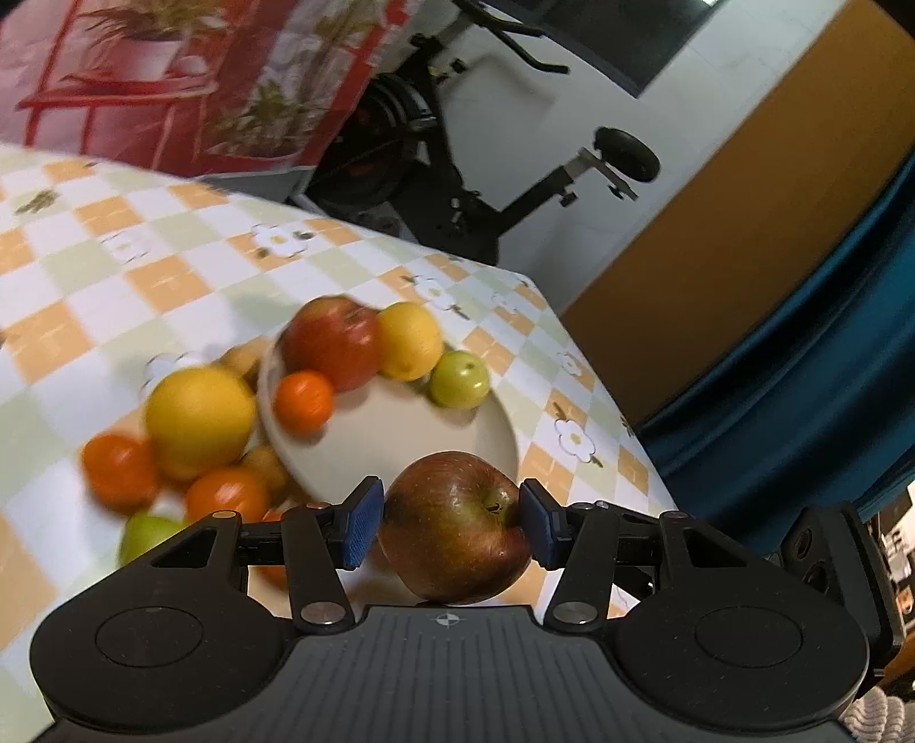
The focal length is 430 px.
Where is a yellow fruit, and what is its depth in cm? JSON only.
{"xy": [409, 340], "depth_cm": 30.0}
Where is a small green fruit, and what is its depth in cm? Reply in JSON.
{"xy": [461, 379], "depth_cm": 32.2}
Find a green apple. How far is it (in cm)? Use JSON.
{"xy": [146, 535], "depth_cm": 13.2}
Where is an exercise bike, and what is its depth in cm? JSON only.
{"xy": [453, 174], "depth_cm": 100.7}
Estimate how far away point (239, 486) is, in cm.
18.0
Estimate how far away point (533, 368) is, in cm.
47.6
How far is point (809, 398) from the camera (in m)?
0.511
